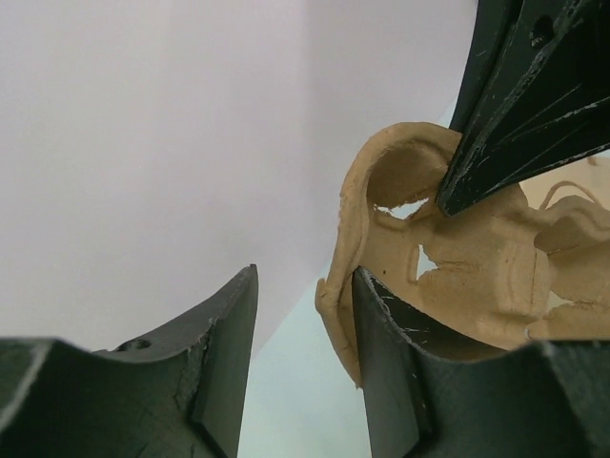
closer one? the point at <405, 83> / the point at <584, 233> The point at <584, 233>.
I'm trying to figure out if the point at <28, 179> or the point at <579, 135> is closer to the camera. Which? The point at <579, 135>.
The point at <579, 135> and the point at <552, 225>: distance? Measure in centimetres. No need to be exact. 5 centimetres.
I need to know if the point at <424, 159> is closer than 31 centimetres to the camera. Reply YES or NO. YES.
At what distance from the camera does the point at <552, 225> appear? Measure in centimetres. No need to be exact. 19 centimetres.
Work out how far the point at <473, 247> is from the camera's viewpoint. Measure in centimetres. No need to be exact. 18 centimetres.
